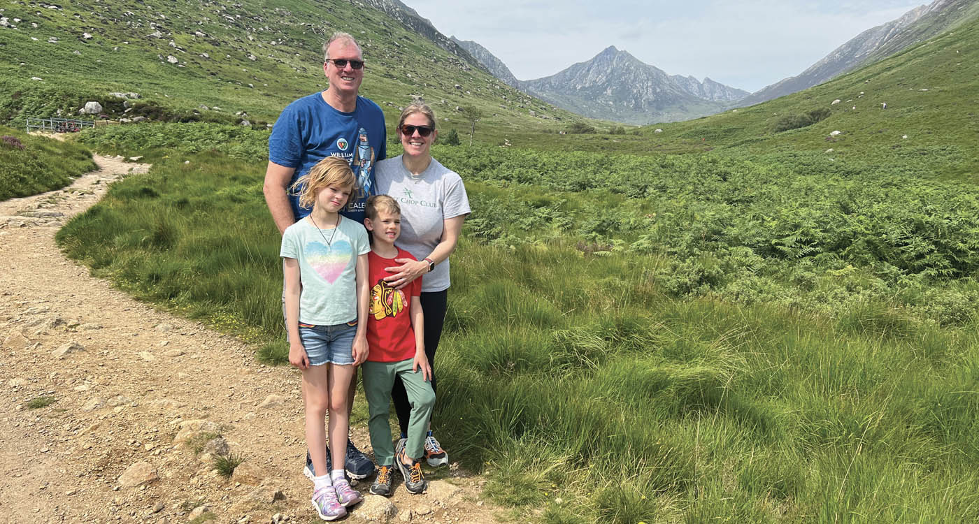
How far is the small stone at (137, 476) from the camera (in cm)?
281.6
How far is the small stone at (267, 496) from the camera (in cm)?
273.4
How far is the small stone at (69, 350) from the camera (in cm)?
438.3
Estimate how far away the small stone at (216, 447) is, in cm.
310.9
